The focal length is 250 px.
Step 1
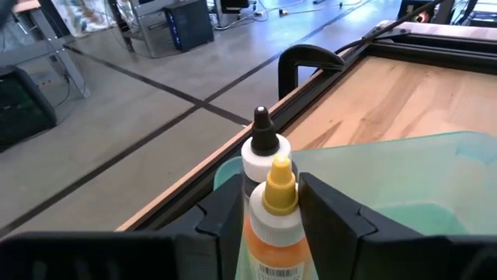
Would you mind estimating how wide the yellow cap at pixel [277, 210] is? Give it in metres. Maybe 0.012 metres.
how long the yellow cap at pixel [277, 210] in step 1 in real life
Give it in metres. About 0.024 metres.
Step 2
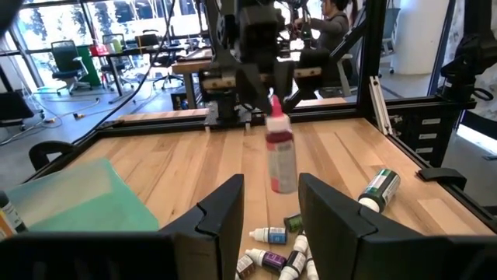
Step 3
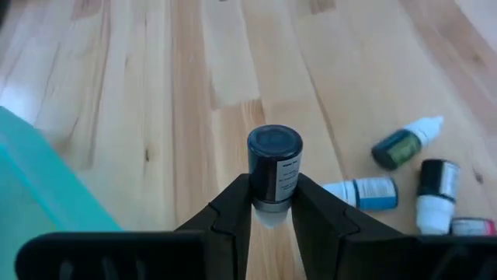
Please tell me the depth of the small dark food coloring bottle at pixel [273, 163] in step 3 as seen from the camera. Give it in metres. 0.082 metres, roughly.
